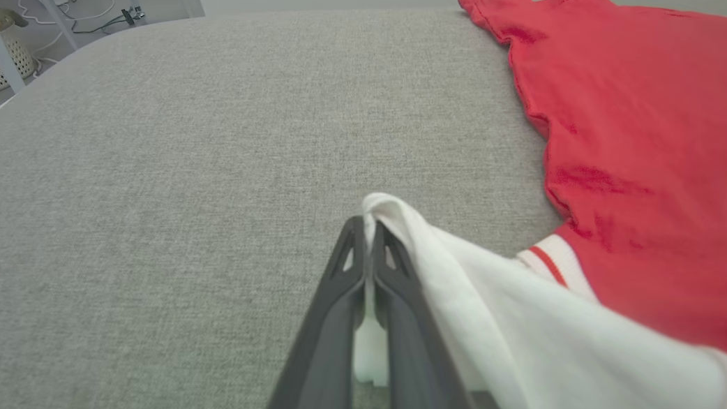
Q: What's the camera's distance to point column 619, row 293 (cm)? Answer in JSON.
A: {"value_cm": 11.3}
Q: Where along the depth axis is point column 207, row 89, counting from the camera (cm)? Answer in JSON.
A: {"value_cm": 21.7}
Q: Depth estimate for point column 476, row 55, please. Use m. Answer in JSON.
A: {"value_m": 0.231}
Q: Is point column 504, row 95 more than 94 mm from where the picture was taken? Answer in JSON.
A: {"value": true}
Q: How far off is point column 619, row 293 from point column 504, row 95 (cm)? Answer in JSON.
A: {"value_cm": 12.7}
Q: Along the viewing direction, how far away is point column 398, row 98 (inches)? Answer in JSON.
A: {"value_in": 7.9}
